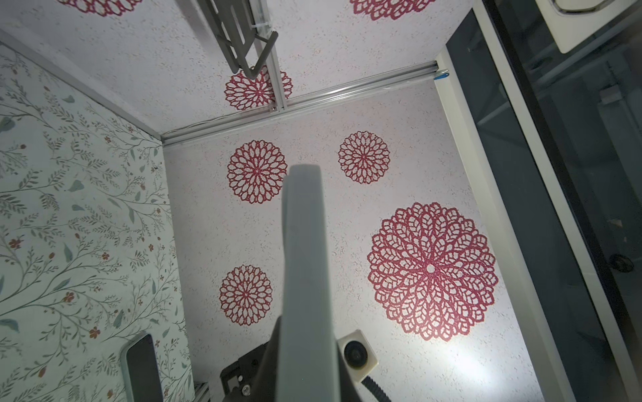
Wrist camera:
Say the depth of the spot at column 313, row 19.
500 mm.
What's the z-distance of the spot at column 481, row 260 from the camera?
683 mm.
which is nearer, the spot at column 529, row 92 or the spot at column 139, row 124
The spot at column 139, row 124.
